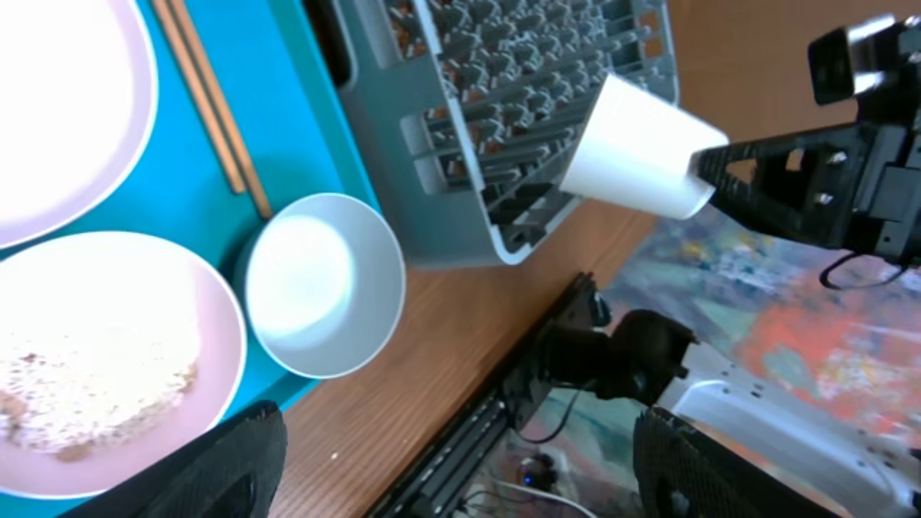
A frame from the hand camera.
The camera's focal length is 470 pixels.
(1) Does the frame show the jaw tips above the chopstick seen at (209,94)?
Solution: no
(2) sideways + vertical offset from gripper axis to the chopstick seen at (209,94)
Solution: left: 6.1 inches, up: 1.5 inches
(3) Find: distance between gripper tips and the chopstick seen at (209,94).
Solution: 11.0 inches
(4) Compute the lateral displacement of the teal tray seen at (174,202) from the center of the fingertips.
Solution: left: 6.7 inches
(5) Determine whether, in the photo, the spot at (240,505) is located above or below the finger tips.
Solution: below
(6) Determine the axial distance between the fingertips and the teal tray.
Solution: 7.5 inches
